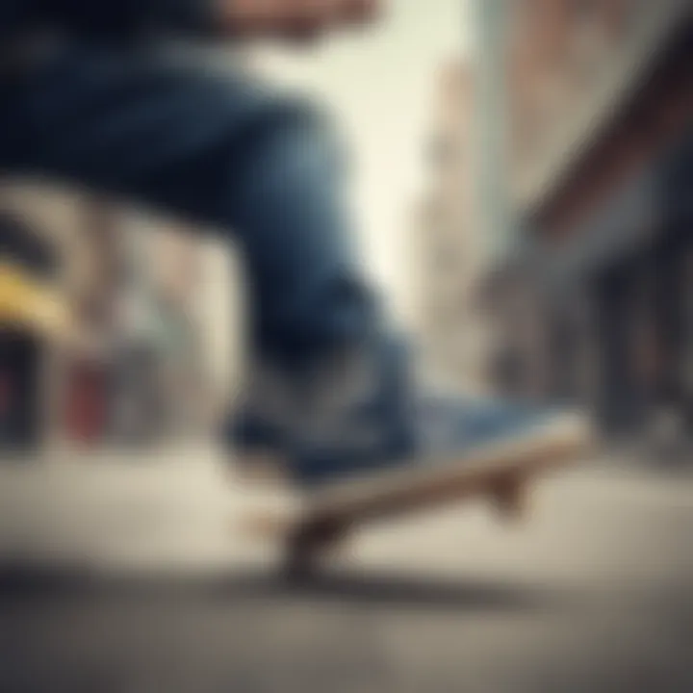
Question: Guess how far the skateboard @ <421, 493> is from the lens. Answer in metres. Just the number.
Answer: 3.05

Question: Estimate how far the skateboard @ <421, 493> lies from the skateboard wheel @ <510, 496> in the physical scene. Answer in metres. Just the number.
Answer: 0.16

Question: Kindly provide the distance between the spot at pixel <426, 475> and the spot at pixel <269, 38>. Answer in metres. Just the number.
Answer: 0.86

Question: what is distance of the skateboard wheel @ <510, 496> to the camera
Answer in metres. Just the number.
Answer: 3.03

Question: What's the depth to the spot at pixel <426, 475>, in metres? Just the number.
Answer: 3.07

